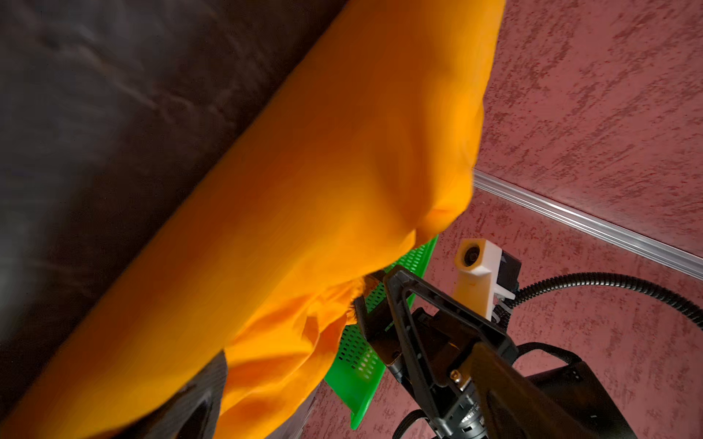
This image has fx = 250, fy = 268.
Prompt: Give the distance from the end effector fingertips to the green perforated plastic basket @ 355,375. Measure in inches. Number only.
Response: 13.1

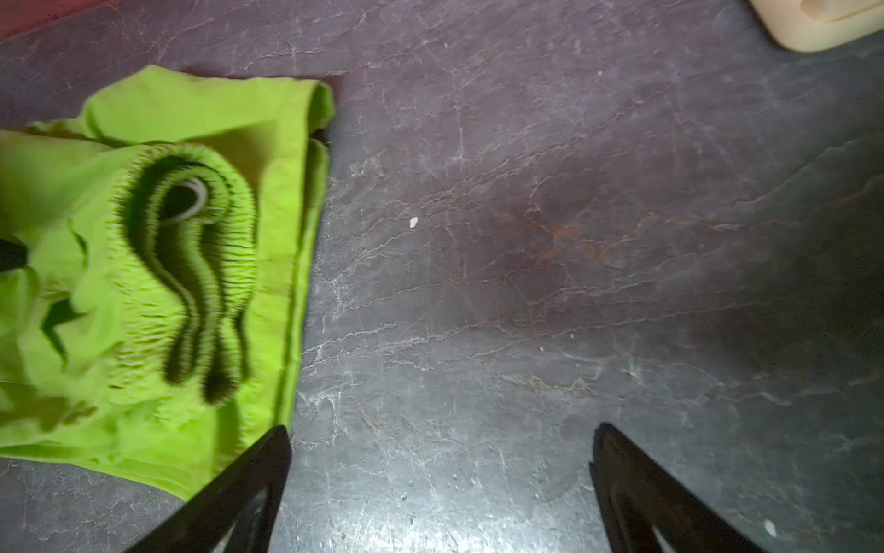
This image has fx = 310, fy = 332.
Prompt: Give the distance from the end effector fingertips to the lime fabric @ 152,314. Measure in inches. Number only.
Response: 7.6

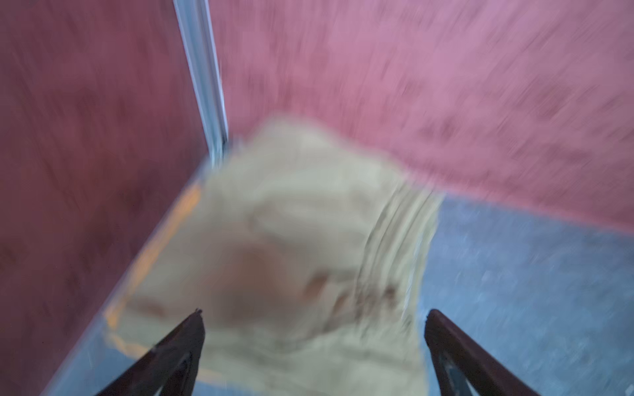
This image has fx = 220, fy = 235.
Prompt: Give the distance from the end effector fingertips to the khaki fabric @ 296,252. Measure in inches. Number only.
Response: 5.3

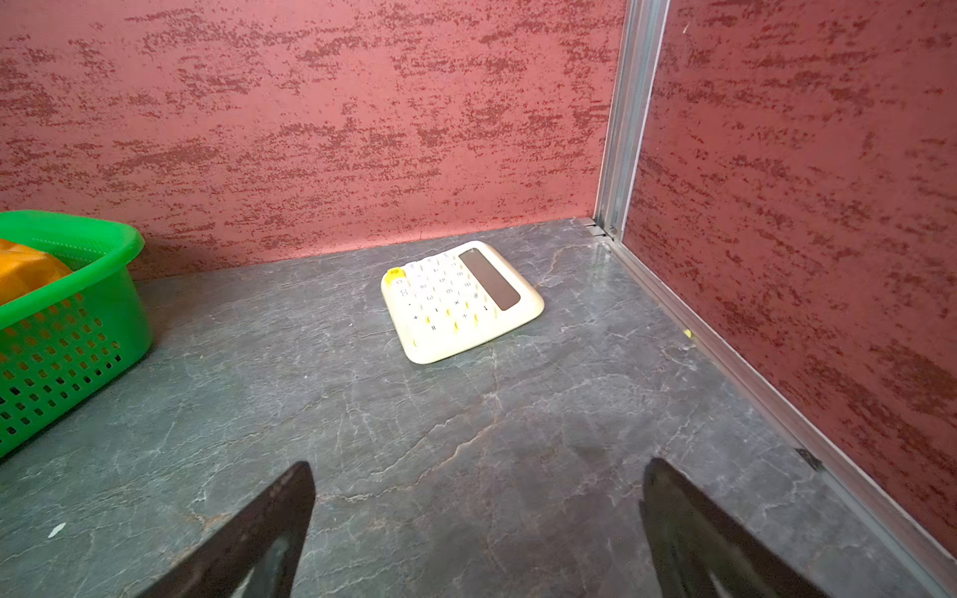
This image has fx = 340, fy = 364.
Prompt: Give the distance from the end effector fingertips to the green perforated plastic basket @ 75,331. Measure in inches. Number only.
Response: 13.4

